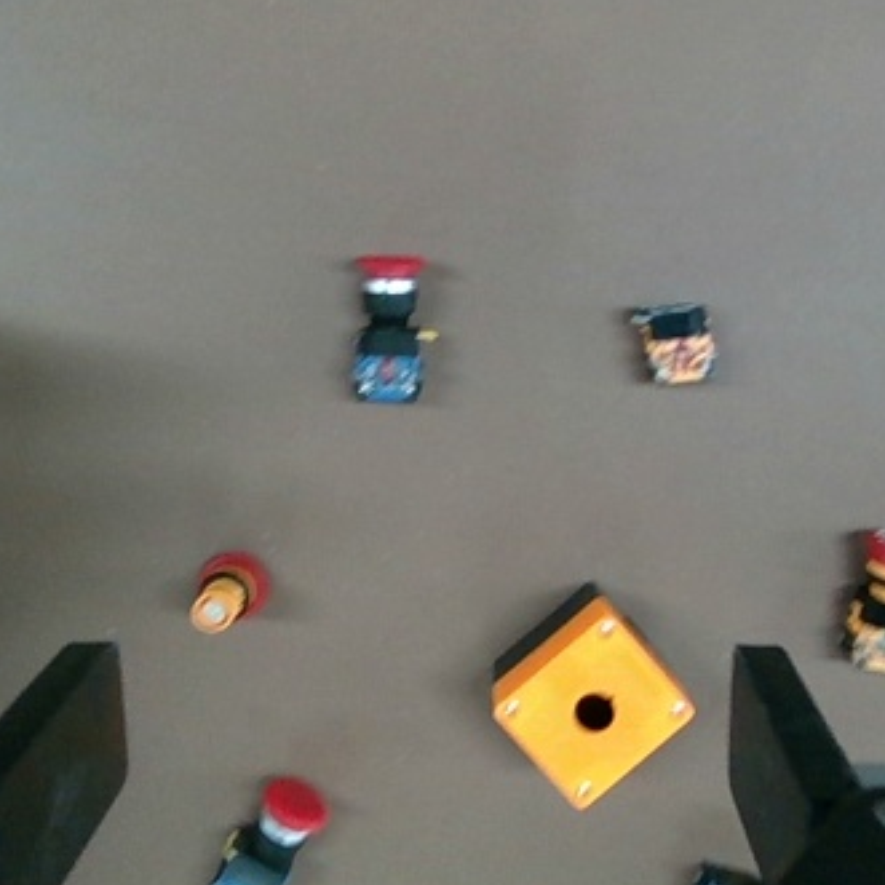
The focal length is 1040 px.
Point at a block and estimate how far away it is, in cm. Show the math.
Position in the image: (586, 696)
Endpoints: (530, 634), (640, 762)
Size in the image = √((640 − 530)² + (762 − 634)²) = 169 px
Actual size ≈ 8.7 cm
Depth = focal length × actual size / size in the image = 1040 × 8.7 / 169 = 53.5 cm
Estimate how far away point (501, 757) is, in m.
0.595
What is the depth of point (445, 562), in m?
0.588
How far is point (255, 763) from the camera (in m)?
0.589
